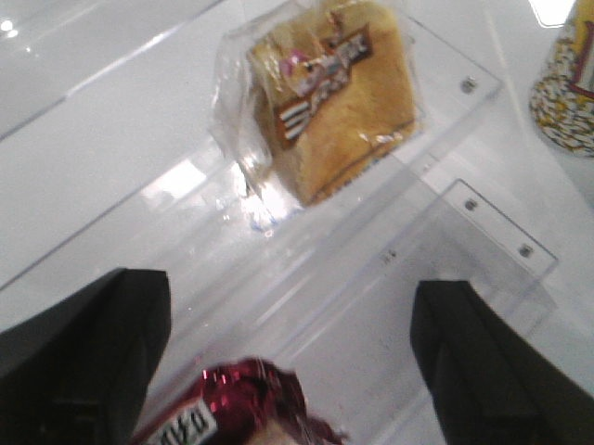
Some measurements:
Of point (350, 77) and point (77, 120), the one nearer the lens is point (350, 77).
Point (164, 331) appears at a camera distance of 10.3 centimetres.
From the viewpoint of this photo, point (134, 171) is 37.1 centimetres away.
